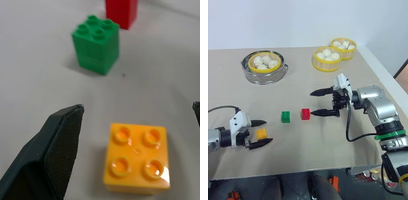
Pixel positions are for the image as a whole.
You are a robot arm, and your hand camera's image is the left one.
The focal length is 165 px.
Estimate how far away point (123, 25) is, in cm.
19.5
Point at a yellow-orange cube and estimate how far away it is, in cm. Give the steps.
Pixel: (138, 158)
Opposite edges: (105, 157), (168, 161)
Apparent size = sqrt((168 - 105)^2 + (161 - 157)^2) = 63 px
Real size: about 3.4 cm
Depth = focal length * real size / apparent size = 165 * 3.4 / 63 = 8.9 cm
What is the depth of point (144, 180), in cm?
8.3
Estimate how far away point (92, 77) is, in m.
0.161
